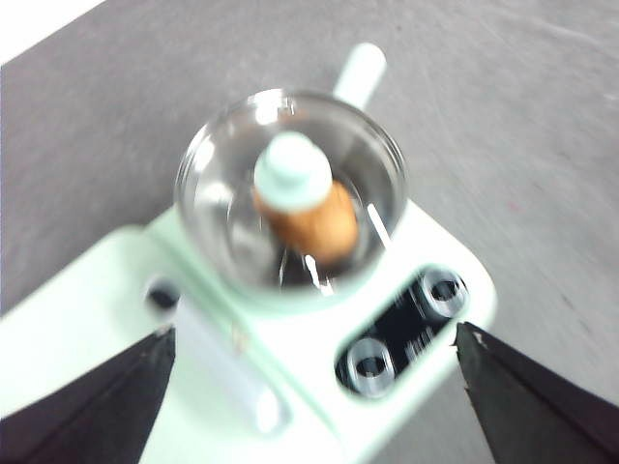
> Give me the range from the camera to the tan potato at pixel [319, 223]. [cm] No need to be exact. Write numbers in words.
thirty centimetres
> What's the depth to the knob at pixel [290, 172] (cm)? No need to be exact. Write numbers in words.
twenty-seven centimetres
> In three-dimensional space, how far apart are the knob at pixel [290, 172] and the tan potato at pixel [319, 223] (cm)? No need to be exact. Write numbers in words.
five centimetres
